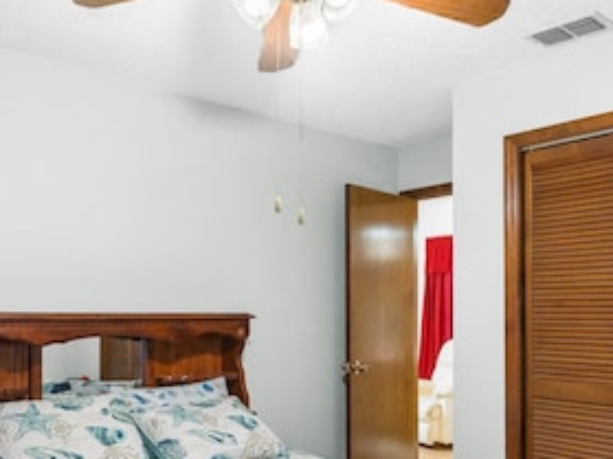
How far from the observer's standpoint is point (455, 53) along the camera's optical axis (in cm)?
335

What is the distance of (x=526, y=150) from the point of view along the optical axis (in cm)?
354

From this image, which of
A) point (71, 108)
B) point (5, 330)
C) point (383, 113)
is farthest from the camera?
point (383, 113)

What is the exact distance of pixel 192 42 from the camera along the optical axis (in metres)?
3.01

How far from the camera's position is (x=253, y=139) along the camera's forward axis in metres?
4.00

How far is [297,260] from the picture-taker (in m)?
4.15

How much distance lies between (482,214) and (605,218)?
580 mm

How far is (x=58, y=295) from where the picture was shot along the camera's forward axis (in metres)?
3.07

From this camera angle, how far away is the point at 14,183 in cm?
296

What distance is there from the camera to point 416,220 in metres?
4.81

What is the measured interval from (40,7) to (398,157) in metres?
2.88

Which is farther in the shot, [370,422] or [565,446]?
[370,422]

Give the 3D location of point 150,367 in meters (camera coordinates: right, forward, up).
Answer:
(-0.78, 3.26, -0.69)

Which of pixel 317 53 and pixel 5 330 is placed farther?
pixel 317 53

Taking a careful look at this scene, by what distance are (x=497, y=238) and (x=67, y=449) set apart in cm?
231

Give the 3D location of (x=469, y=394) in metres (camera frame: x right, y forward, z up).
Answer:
(0.82, 3.55, -0.86)

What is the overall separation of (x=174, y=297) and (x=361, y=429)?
1527 mm

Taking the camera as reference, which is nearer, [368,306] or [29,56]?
[29,56]

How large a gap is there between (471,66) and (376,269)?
141 cm

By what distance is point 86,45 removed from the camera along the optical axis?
298 centimetres

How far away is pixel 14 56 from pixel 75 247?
906 mm

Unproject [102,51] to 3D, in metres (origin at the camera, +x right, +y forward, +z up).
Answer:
(-0.93, 3.06, 0.80)

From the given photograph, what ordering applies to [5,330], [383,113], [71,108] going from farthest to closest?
[383,113]
[71,108]
[5,330]
